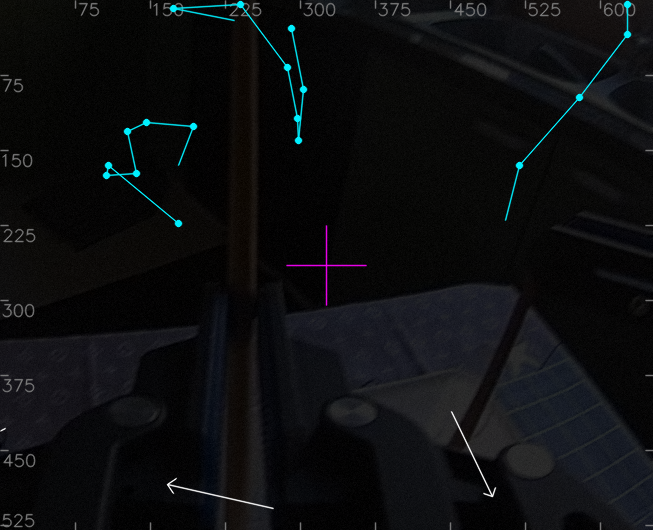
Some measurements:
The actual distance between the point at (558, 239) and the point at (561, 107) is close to 70 centimetres.
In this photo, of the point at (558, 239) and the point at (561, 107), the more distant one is the point at (561, 107).
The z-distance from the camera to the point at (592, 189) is 76 centimetres.
